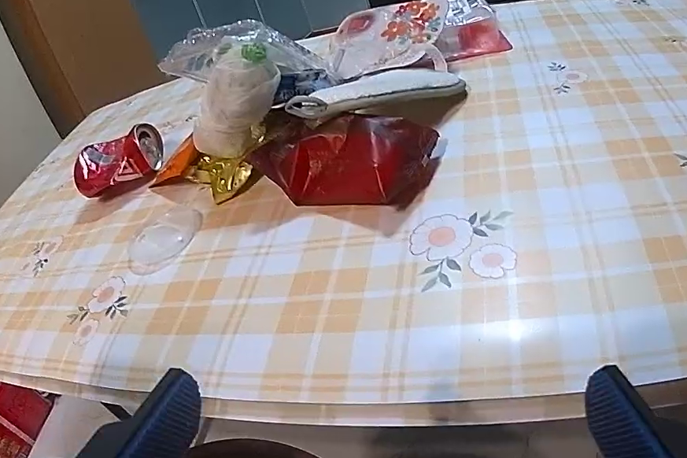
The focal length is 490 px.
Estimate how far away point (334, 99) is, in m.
0.339
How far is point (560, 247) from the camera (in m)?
0.261
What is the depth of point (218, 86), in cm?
34.8
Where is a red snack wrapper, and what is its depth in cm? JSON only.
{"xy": [360, 159], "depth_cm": 32.1}
